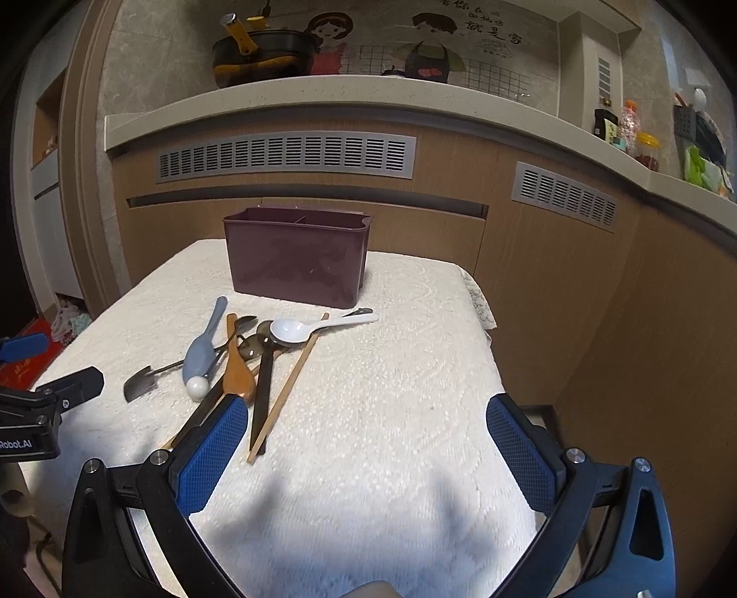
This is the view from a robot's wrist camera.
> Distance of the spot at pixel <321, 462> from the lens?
The spot at pixel <321, 462> sits about 178 millimeters away.
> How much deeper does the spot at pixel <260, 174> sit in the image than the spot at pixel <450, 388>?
221 millimeters behind.
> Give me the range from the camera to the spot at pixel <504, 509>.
Approximately 147 millimeters.
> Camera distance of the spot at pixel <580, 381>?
That's 616 millimeters.
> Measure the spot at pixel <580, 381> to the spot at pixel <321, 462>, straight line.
That's roughly 774 millimeters.
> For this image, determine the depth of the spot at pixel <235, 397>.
It's 101 millimeters away.
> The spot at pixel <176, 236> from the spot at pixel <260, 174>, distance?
It comes to 278 millimeters.
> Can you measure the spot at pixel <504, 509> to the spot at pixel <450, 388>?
126 millimeters
